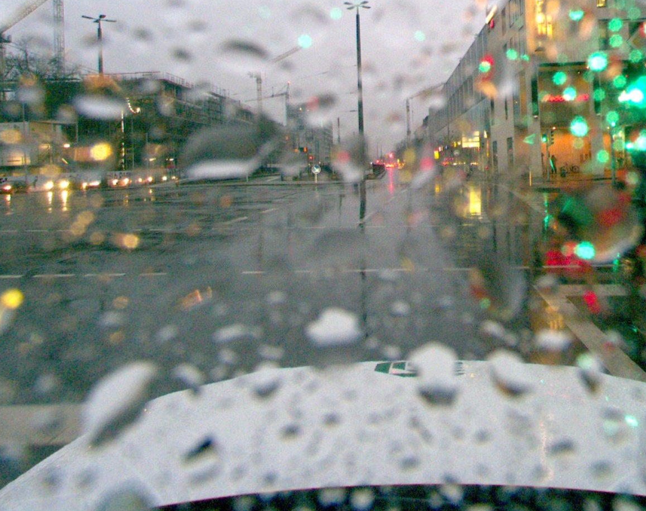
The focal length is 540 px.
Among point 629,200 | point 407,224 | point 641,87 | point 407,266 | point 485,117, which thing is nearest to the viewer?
point 629,200

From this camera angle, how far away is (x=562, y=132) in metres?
46.3

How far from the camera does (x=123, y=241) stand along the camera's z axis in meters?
11.2

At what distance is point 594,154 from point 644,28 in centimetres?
3595

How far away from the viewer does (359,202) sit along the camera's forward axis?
3938 centimetres

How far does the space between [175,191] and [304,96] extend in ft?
41.9

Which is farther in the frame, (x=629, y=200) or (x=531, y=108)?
(x=531, y=108)

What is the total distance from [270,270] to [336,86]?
3232 centimetres

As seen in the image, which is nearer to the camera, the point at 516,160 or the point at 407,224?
the point at 407,224

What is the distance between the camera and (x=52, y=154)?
75.3 meters

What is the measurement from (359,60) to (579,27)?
3623 cm

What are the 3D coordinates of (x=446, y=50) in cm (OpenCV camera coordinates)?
(1258, -2036, 5146)

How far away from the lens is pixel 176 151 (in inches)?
2394

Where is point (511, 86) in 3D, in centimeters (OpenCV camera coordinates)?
(1758, -1530, 4646)

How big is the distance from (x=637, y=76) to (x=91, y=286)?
4820 centimetres

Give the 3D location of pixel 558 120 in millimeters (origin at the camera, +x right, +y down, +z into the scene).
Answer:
(20781, -11422, 43764)

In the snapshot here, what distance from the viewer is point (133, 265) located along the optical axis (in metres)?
8.79

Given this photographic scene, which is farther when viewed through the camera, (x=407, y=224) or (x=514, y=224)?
(x=514, y=224)

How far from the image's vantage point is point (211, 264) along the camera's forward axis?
8.31 meters

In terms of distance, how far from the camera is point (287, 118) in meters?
38.5

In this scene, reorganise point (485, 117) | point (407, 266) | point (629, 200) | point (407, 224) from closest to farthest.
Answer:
point (629, 200), point (407, 266), point (407, 224), point (485, 117)

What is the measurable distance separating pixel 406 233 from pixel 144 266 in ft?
16.5

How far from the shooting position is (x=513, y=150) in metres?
47.8
